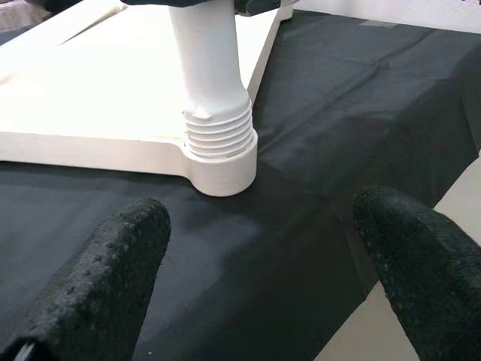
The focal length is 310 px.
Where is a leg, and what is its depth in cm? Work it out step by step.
Location: (219, 132)
Edges: (185, 101), (249, 95)
Size in pixels = √((249 - 185)² + (101 - 95)²) = 64 px
Real size ≈ 4.2 cm
Distance from the camera = focal length × real size / size in pixels = 310 × 4.2 / 64 = 20.3 cm
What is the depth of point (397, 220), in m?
0.079
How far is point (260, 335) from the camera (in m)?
0.181
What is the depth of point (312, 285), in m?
0.205
